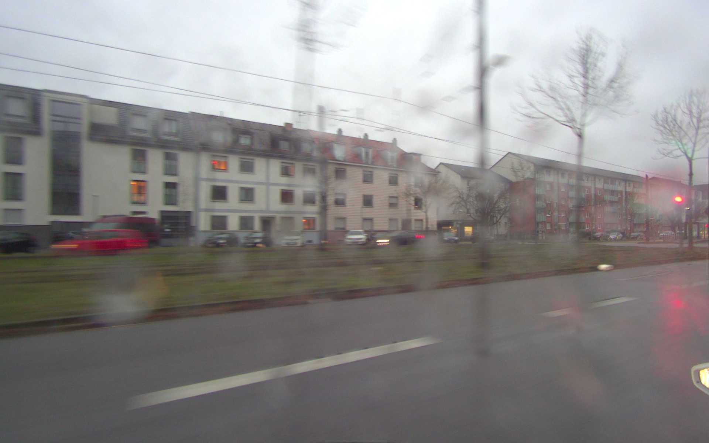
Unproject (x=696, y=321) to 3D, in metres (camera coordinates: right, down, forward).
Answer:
(5.40, 1.49, 5.78)

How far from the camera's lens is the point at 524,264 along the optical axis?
1183 cm

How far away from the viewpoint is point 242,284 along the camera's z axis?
7.43 m

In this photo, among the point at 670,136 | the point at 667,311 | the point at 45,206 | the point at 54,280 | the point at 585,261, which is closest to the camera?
the point at 667,311

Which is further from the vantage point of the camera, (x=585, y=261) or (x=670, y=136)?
(x=670, y=136)

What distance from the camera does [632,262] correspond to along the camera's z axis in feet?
47.5

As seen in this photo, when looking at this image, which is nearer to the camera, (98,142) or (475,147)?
(475,147)

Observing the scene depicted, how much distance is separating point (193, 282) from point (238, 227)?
32.1 metres

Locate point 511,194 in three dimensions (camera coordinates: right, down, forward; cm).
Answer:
(3263, -605, 7669)

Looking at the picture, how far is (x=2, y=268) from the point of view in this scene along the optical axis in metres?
10.4

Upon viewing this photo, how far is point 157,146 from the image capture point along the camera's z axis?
34.9 metres

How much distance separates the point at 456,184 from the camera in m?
69.8

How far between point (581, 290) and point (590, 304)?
151 cm

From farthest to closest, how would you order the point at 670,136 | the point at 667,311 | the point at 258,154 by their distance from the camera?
the point at 258,154 > the point at 670,136 > the point at 667,311

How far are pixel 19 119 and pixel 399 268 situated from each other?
35.9 meters

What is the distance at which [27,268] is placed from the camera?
10314 mm

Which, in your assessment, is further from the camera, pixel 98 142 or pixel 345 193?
pixel 345 193

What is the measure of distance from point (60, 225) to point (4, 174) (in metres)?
5.54

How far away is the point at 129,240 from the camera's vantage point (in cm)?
2016

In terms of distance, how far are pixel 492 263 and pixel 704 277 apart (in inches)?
237

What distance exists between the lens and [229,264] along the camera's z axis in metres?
11.5

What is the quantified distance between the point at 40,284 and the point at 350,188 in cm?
4013

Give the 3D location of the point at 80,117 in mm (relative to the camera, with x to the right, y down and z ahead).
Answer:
(-24172, -8903, 31752)
